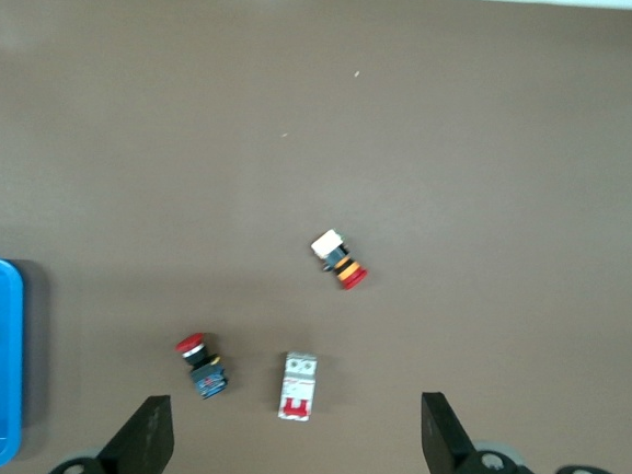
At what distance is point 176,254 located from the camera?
22.09 inches

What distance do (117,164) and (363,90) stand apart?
33.8cm

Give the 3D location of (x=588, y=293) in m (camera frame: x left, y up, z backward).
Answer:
(-0.379, -0.079, -0.574)

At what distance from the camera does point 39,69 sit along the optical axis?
0.558 m

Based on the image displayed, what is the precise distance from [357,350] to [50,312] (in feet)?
1.338

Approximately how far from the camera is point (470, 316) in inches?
22.46

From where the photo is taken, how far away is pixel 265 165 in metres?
0.565

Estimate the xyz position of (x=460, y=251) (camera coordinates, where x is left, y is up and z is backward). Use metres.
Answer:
(-0.196, -0.019, -0.571)

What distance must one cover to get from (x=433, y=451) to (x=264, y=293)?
17.55 inches

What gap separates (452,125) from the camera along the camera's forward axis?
0.571 metres

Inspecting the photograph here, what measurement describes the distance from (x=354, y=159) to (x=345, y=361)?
0.272 meters

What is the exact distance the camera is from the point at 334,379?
22.27 inches

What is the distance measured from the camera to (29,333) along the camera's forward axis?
556mm

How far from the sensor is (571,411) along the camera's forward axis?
57.3 centimetres

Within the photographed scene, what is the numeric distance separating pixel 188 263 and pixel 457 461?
1.630ft

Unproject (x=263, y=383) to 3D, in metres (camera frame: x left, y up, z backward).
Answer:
(0.070, -0.196, -0.563)

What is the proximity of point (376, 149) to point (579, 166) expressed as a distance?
0.284m

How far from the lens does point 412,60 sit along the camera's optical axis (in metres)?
0.570
